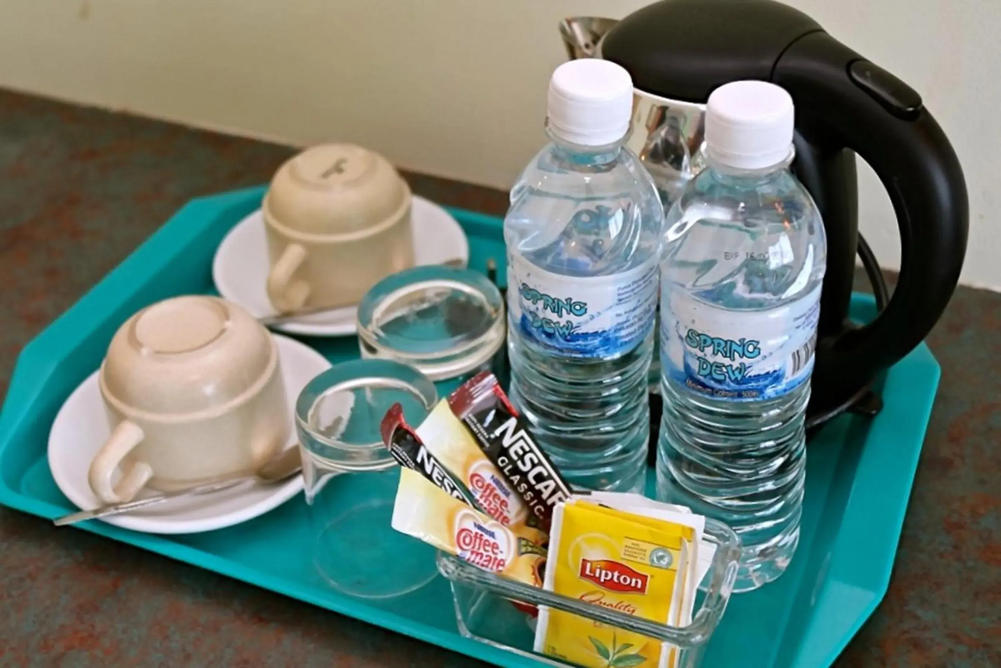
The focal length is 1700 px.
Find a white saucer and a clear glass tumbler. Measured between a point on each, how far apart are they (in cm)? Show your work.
White saucer: at (174, 513), depth ≈ 73.9 cm
Clear glass tumbler: at (359, 476), depth ≈ 76.9 cm
Difference across the image ≈ 7.9 cm
Depth difference = 76.9 − 73.9 = 3.0 cm
Straight-line distance = √(difference across the image² + depth difference²) = √(7.9² + 3.0²) = 8.5 cm
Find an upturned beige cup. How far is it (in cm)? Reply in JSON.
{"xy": [188, 398], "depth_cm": 72.6}
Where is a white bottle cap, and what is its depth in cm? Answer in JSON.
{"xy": [749, 124], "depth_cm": 60.4}
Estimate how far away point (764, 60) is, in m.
0.668
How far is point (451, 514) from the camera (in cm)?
65.7
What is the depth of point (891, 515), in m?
0.711
